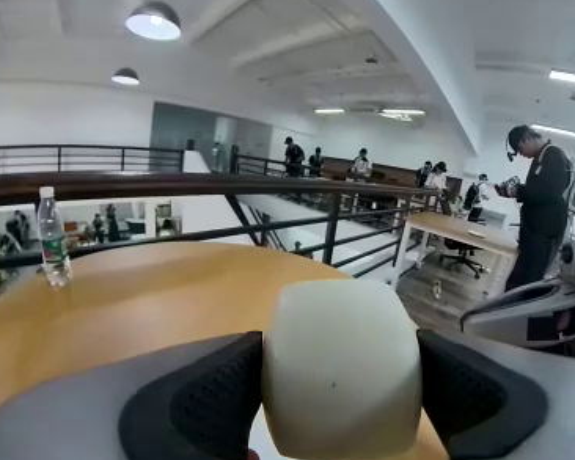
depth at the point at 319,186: 1259 mm.
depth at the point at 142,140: 5199 mm.
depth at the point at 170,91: 5183 mm.
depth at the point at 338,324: 97 mm.
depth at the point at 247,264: 747 mm.
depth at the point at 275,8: 3119 mm.
